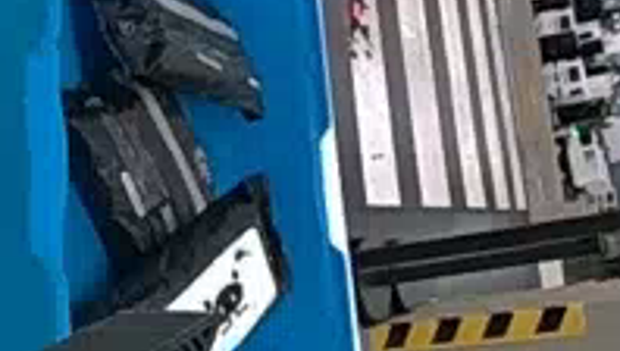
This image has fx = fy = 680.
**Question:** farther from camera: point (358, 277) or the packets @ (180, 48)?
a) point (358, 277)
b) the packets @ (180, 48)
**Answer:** a)

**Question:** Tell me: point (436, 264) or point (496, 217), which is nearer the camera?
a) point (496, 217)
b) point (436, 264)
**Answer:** b)

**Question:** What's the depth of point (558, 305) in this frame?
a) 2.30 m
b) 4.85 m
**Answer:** a)

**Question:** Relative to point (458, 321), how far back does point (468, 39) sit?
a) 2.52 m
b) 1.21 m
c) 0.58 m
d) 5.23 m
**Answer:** a)

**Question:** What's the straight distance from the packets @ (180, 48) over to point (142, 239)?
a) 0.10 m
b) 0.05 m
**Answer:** a)

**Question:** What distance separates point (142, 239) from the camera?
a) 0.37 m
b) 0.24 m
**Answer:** a)

